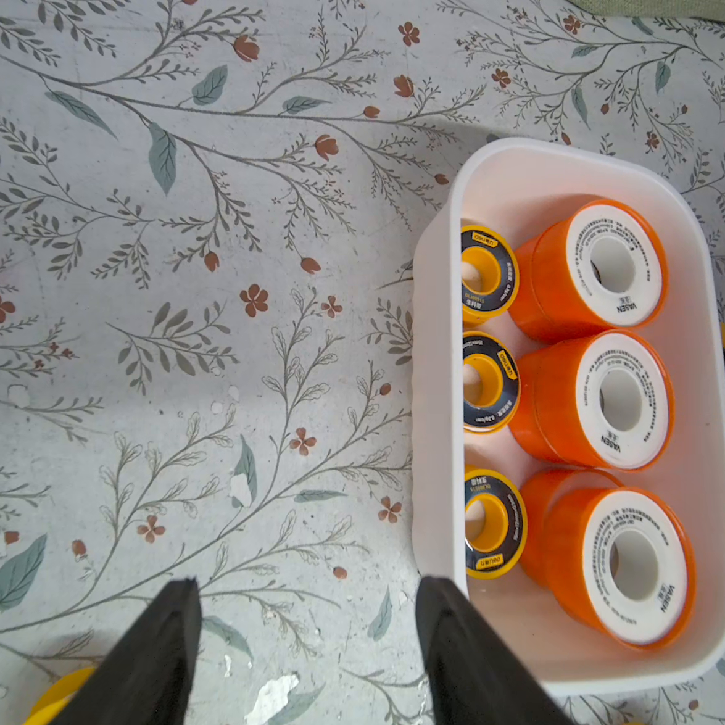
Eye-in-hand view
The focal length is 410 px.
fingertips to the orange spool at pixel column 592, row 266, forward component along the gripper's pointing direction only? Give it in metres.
Roughly 0.183 metres
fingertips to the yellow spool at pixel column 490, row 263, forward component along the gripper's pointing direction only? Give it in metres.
Roughly 0.188 metres
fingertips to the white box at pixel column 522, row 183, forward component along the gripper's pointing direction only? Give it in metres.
Roughly 0.194 metres
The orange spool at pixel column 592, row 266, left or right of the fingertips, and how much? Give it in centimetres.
16.2 centimetres right
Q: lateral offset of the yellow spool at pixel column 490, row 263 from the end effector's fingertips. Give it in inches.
4.1 inches right
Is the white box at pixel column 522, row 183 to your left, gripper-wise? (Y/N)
N
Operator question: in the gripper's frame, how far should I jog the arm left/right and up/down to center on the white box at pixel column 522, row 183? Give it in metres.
0.117 metres right; 0.069 metres up
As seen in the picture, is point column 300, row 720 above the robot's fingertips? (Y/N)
N
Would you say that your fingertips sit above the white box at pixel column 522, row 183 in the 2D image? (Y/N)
N
